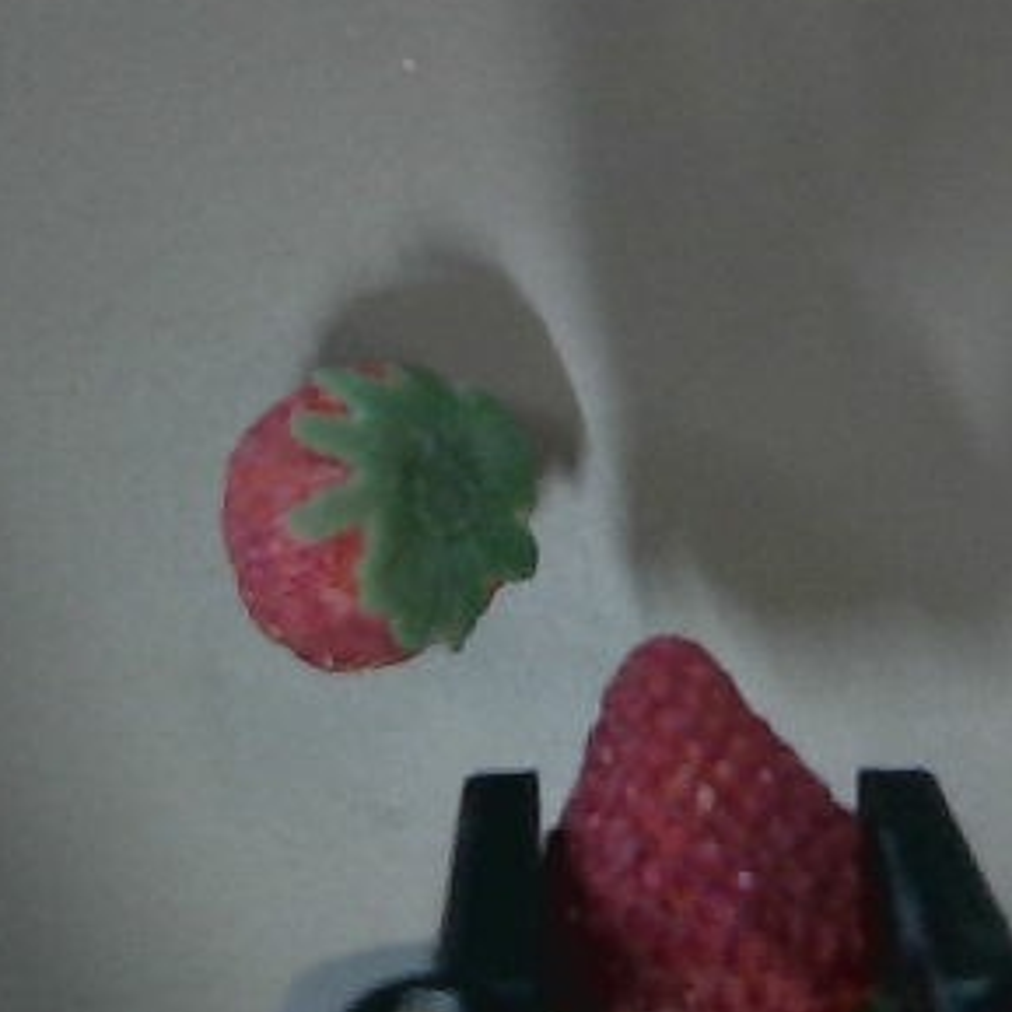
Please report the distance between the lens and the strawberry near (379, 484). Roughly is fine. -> ~16 cm.
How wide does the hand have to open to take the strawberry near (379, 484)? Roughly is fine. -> ~3 cm.
